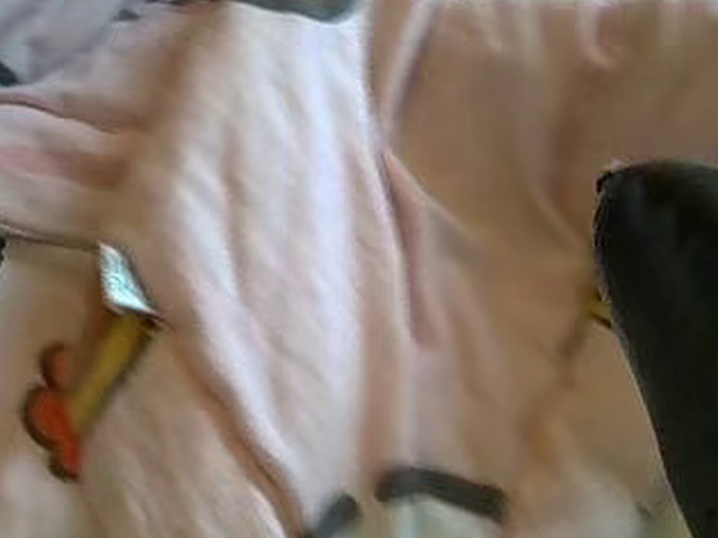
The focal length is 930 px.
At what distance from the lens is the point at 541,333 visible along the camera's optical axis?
0.32m

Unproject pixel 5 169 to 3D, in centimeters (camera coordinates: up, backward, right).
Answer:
(3.5, -31.6, -12.7)

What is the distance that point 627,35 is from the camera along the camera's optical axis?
31.5 centimetres

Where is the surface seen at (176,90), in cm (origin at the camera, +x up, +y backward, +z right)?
(6.1, -30.7, -6.3)

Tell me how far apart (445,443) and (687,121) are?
127 mm

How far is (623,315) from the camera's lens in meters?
0.10

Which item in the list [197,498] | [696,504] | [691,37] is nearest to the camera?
[696,504]

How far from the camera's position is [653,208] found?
93mm

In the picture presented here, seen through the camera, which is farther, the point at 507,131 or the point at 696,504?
the point at 507,131

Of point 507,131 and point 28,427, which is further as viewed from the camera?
point 507,131

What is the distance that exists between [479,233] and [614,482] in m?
0.10

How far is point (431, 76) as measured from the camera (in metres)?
0.35

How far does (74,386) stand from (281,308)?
0.07m

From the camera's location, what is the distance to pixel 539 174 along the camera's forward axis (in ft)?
1.08

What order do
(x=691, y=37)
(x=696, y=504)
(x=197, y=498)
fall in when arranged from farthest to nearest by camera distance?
(x=691, y=37) → (x=197, y=498) → (x=696, y=504)

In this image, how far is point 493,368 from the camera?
0.30 m

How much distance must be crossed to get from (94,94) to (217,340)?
0.13 m

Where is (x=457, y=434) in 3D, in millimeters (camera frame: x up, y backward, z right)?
(-52, -288, 30)

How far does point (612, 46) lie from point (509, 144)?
0.154 feet

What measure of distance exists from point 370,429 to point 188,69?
13.8 centimetres

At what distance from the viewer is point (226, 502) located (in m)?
0.25

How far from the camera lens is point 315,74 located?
323 mm

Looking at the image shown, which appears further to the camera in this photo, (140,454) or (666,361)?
(140,454)
